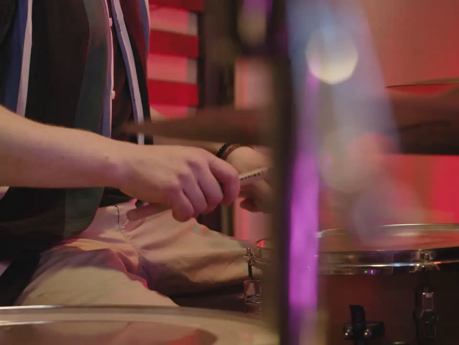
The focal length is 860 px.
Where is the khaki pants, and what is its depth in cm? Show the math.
Location: (136, 262)
Endpoints: (35, 274), (249, 244)
Size in pixels = √((249 - 35)² + (274 - 244)²) = 216 px
Actual size ≈ 33.4 cm
Distance = focal length · actual size / size in pixels = 860 · 33.4 / 216 = 133.0 cm
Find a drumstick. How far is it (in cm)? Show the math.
Location: (161, 208)
Endpoints: (127, 218), (269, 171)
Size in pixels = √((269 - 127)² + (218 - 171)²) = 150 px
Actual size ≈ 19.3 cm
Distance = focal length · actual size / size in pixels = 860 · 19.3 / 150 = 110.7 cm
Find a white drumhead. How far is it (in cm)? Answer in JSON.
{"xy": [408, 237], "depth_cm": 143.1}
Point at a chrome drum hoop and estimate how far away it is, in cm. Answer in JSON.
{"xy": [401, 255], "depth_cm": 116.3}
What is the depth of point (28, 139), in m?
1.08
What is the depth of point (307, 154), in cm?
69.2
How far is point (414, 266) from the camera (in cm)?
116.1
